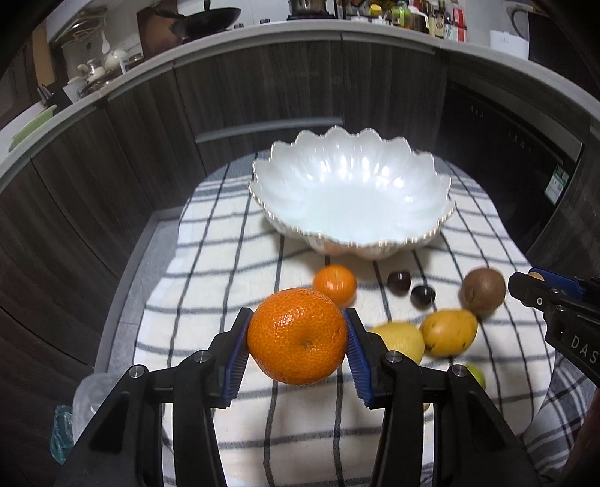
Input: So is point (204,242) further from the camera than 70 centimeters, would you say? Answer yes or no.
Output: no
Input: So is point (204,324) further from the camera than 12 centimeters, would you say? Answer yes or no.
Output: yes
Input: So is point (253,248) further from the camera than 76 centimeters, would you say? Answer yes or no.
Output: no
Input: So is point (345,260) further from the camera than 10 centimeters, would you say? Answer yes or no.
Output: yes
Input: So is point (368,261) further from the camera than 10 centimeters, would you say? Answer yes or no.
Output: yes
